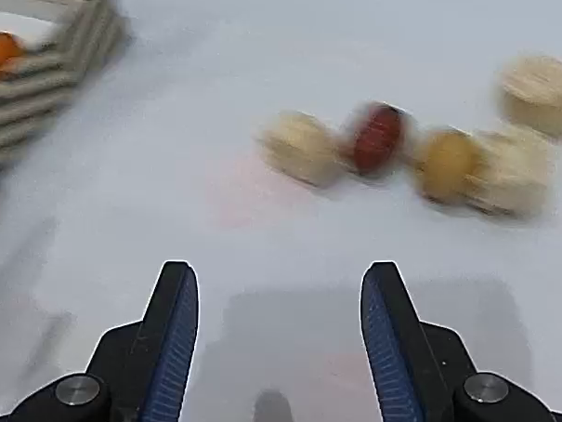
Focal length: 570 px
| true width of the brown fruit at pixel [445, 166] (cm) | 2.3 |
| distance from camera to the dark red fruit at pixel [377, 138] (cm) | 20.0 |
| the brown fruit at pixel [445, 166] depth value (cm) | 18.0 |
